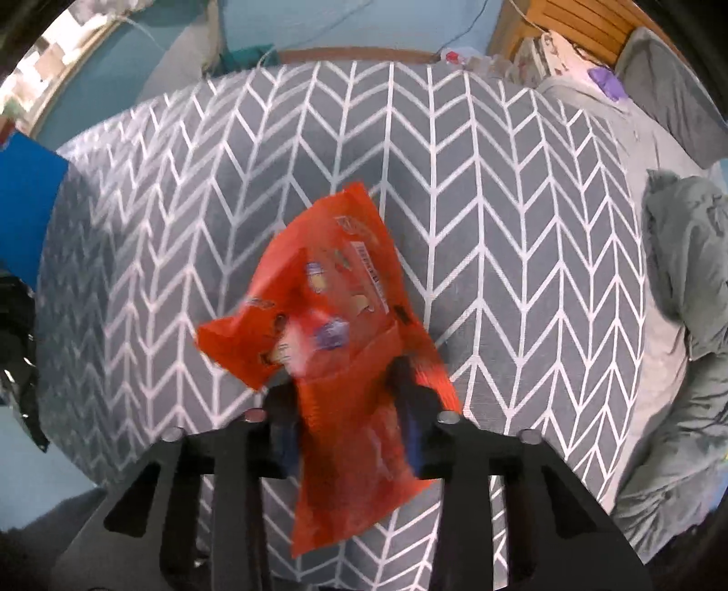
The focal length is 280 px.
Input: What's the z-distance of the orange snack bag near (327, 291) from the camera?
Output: 9.6 cm
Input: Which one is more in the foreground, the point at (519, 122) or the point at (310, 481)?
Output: The point at (310, 481)
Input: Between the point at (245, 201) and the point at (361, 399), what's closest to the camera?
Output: The point at (361, 399)
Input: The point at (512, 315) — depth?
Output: 12.7 cm
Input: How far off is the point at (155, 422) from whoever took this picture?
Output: 13.6 cm
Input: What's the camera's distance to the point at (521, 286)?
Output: 12.8 cm
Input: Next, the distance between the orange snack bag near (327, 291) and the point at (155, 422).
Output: 15.3 cm
